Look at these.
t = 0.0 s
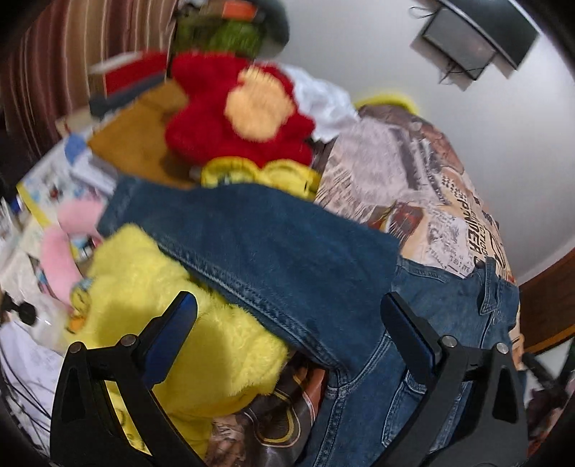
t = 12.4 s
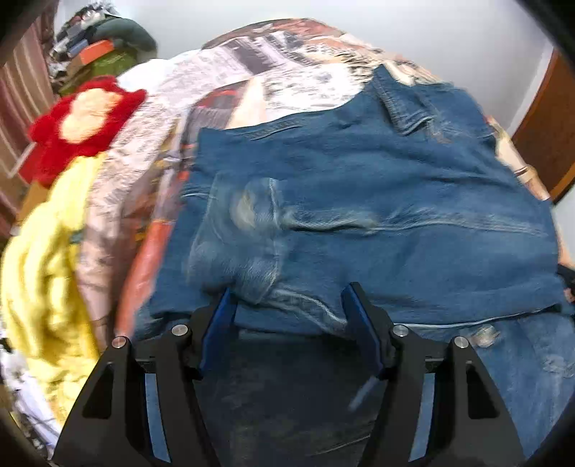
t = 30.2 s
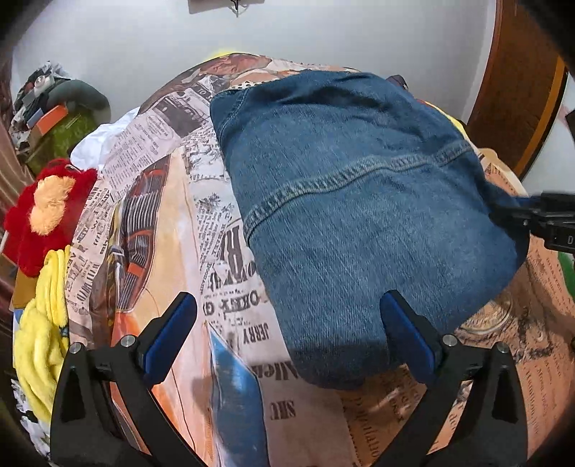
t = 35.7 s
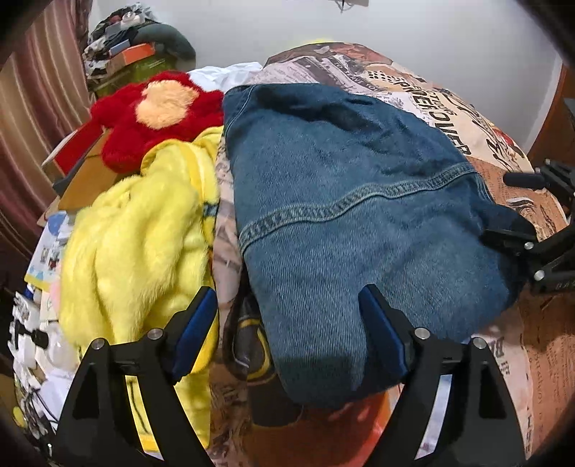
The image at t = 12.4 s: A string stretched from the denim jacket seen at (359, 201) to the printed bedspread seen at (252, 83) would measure 0.233 m.
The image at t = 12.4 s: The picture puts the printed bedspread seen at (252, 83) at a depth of 0.256 m.
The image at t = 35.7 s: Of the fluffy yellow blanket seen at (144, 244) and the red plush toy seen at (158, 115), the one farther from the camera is the red plush toy.
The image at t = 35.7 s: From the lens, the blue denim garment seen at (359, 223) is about 0.133 m away.
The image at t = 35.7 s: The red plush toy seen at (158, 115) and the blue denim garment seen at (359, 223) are 0.373 m apart.
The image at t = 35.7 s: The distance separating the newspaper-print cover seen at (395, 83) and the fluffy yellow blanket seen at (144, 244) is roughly 0.609 m.
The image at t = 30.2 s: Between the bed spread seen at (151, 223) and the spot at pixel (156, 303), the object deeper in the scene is the bed spread seen at (151, 223).
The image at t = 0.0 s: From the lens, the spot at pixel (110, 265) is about 0.124 m away.
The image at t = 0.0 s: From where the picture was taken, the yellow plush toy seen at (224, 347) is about 0.123 m away.
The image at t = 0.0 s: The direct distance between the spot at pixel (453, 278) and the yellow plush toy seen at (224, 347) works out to 0.358 m.
